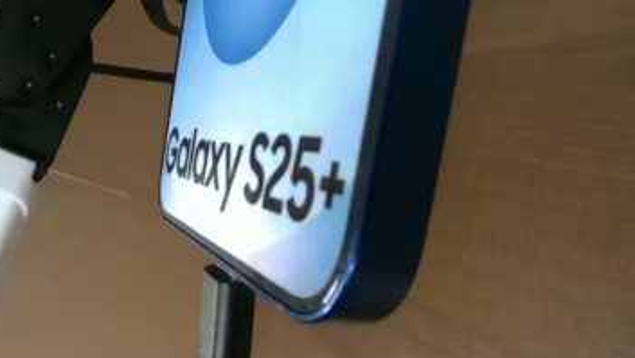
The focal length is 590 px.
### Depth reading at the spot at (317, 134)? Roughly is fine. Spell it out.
sixty-three millimetres

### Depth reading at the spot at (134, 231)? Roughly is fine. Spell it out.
eight hundred sixty-one millimetres

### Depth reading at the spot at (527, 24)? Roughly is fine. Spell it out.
five hundred thirty-eight millimetres

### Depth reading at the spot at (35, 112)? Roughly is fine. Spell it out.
two hundred fifteen millimetres

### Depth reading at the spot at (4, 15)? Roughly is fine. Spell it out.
two hundred two millimetres

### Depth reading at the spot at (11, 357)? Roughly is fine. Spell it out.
eight hundred five millimetres

